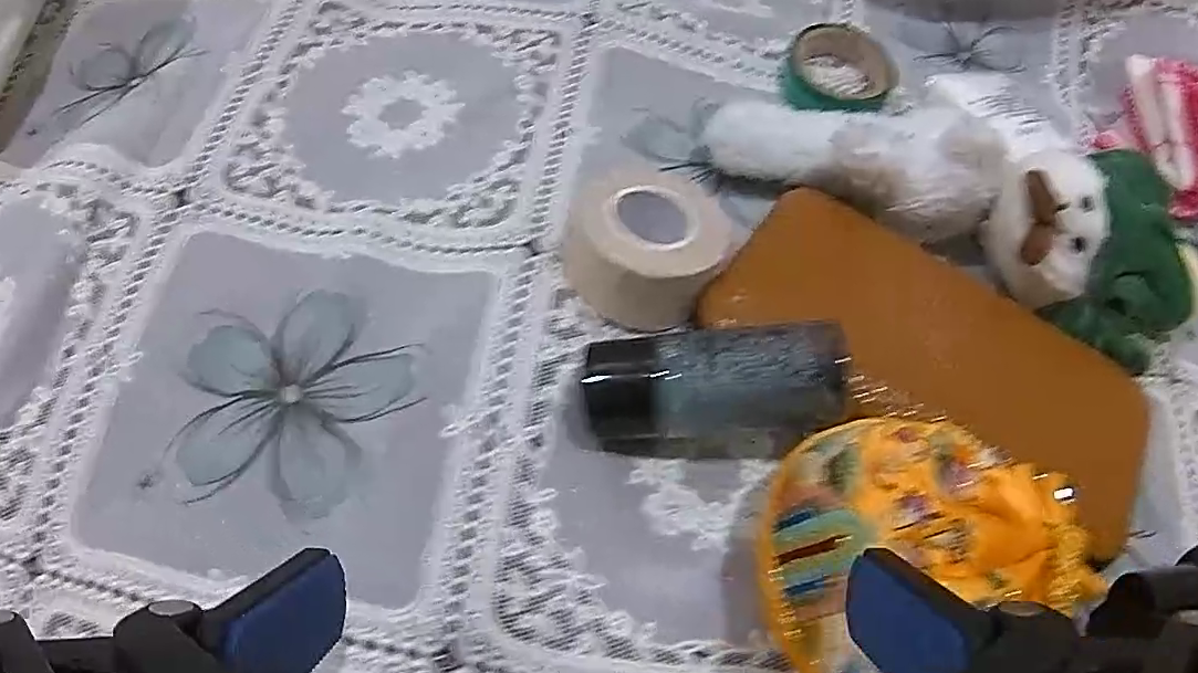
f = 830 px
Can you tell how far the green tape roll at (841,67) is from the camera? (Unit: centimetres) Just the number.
33.4
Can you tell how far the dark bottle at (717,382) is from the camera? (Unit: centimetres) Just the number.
20.3
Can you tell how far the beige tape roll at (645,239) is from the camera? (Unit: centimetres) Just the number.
24.0
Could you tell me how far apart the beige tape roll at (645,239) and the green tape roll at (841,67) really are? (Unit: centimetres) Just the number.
16.1
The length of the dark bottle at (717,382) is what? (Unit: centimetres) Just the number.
6.8
